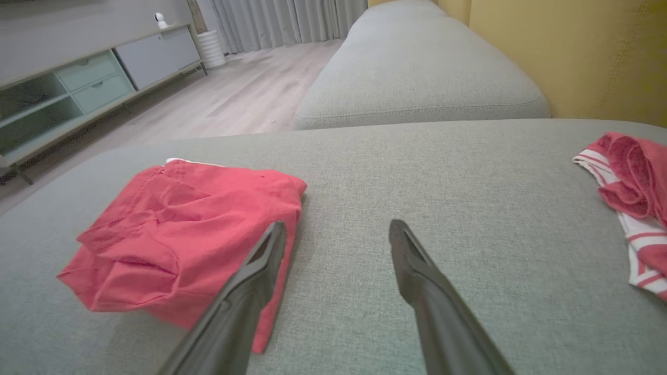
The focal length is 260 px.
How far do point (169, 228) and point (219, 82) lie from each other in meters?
2.72

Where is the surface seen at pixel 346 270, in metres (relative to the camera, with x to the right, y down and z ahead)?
(0.010, 0.049, 0.201)

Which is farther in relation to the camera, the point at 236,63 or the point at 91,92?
the point at 236,63

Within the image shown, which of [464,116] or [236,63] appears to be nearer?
[464,116]

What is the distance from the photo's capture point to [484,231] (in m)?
0.21

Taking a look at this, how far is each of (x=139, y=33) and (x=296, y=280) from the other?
320.2 centimetres

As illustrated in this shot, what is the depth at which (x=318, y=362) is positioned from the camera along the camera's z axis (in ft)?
0.53

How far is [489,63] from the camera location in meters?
0.59

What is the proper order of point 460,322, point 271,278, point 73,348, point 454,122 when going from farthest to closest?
point 454,122, point 73,348, point 271,278, point 460,322

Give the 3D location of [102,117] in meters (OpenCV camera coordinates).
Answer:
(-1.997, -0.781, 2.145)

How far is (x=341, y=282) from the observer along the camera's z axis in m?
0.20

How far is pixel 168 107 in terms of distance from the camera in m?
2.06

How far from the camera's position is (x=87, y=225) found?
30.9 cm

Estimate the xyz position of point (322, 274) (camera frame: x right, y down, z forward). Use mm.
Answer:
(-9, 52, 202)

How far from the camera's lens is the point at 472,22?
3.784 ft

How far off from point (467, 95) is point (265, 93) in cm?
172.3

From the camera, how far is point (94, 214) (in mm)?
324

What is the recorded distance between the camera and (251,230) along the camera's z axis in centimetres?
19.1

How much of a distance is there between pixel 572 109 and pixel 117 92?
8.433ft

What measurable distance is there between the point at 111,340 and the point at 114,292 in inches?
2.69

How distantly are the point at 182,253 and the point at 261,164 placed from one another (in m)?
0.19

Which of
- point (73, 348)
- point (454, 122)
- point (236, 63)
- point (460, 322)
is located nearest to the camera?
point (460, 322)

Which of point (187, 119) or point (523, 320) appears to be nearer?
point (523, 320)
